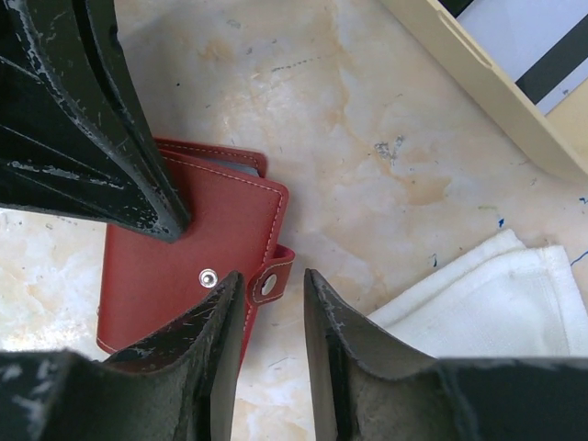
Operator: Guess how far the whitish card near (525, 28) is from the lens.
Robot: 15.8 centimetres
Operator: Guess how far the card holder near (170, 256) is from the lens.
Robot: 18.3 centimetres
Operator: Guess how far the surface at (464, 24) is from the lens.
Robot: 16.0 centimetres
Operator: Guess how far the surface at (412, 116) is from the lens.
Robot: 17.5 centimetres
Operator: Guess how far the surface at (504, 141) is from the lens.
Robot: 17.5 centimetres
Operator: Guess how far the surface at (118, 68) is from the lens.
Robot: 12.9 centimetres
